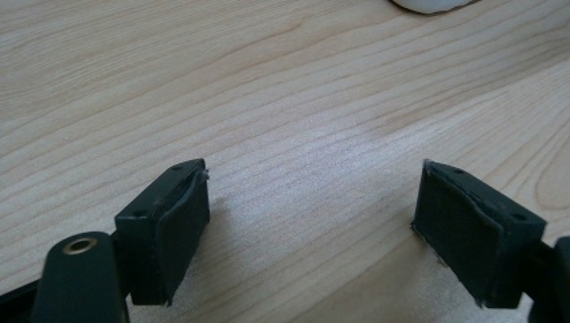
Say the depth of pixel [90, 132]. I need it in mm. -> 122
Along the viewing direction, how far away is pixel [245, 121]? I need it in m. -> 0.126
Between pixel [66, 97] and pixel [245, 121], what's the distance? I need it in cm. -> 8.2
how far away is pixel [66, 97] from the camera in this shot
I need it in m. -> 0.130
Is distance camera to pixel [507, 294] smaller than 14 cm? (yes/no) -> Yes.
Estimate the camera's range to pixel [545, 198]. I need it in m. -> 0.112
